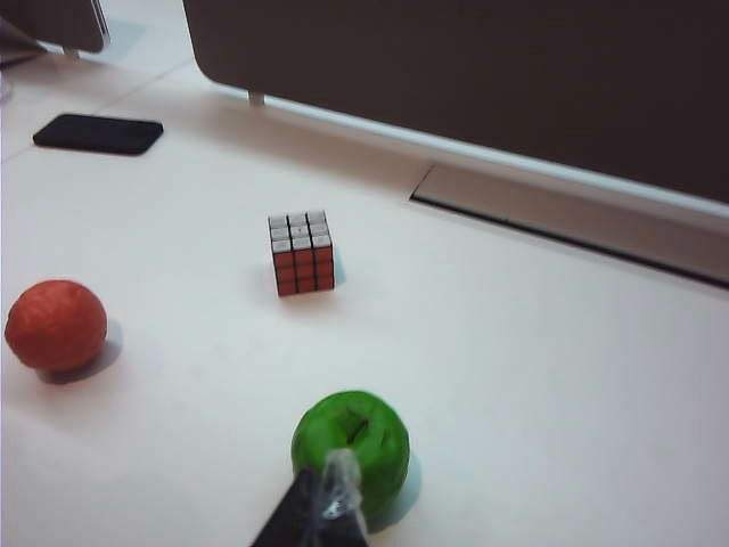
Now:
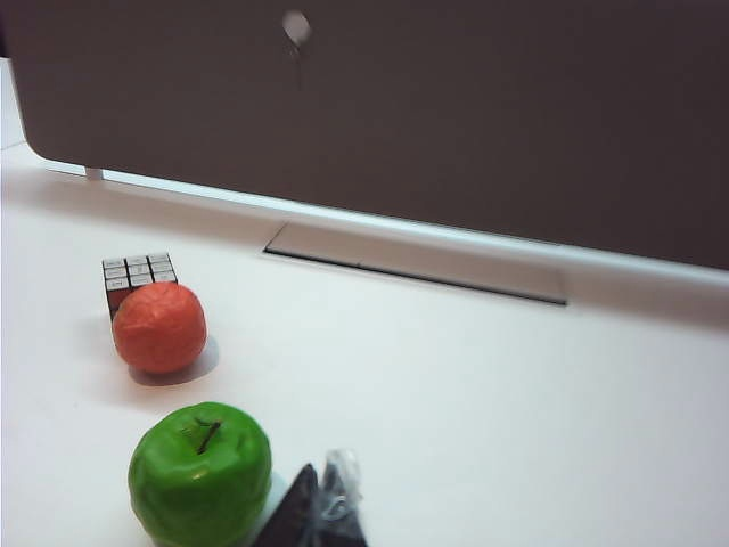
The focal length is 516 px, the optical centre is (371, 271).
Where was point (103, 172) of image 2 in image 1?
[264, 97]
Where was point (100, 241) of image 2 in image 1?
[263, 179]
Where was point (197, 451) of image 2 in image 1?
[347, 440]
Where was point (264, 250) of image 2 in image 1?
[411, 196]
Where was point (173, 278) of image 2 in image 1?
[328, 242]
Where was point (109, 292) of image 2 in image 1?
[275, 254]
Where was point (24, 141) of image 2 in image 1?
[195, 59]
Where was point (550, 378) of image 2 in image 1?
[703, 383]
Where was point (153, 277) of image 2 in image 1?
[311, 240]
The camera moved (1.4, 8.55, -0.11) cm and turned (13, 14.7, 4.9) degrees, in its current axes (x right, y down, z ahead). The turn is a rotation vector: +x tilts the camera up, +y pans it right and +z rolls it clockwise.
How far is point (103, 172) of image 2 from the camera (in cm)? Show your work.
In image 1: (264, 97)
Lens distortion: small
Corrected for the turn = (264, 97) rotated by (-13, -14.7, -4.9) degrees = (113, 226)
Parallax in y = 226 - 172 = 54 px
Pixels from centre = 226 - 271 = -45 px
Depth = (focal length * move down - pixels from centre * move ahead) / parallax = (516 * 8.55 - (-45) * (-0.11)) / 54 = (4411.8 - 4.95) / 54 = 4406.85 / 54 = 81.6 cm
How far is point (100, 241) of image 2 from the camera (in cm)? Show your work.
In image 1: (263, 179)
Lens distortion: small
Corrected for the turn = (263, 179) rotated by (-13, -14.7, -4.9) degrees = (112, 311)
Parallax in y = 311 - 241 = 70 px
Pixels from centre = 311 - 271 = 40 px
Depth = (focal length * move down - pixels from centre * move ahead) / parallax = (516 * 8.55 - 40 * (-0.11)) / 70 = (4411.8 - (-4.4)) / 70 = 4416.2 / 70 = 63.1 cm
